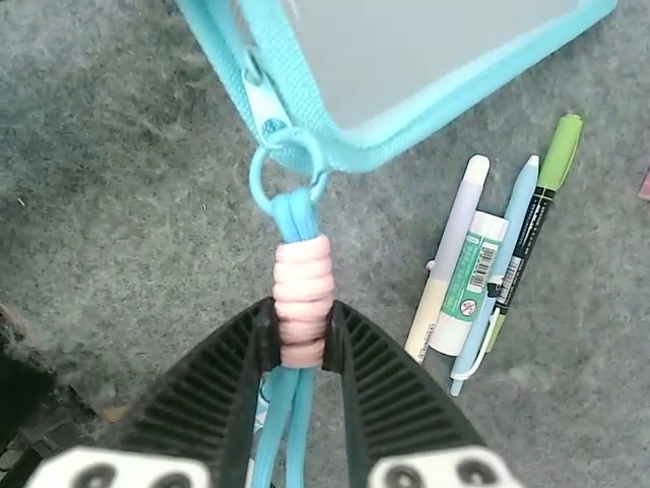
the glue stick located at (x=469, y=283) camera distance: 0.251 m
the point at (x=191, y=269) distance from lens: 0.251 m
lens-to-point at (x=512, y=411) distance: 0.289 m
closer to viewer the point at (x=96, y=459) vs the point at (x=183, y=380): the point at (x=96, y=459)
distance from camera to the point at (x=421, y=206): 0.257 m
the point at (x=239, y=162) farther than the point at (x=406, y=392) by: 0.145 m
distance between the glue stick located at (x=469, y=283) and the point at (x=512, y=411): 0.099 m
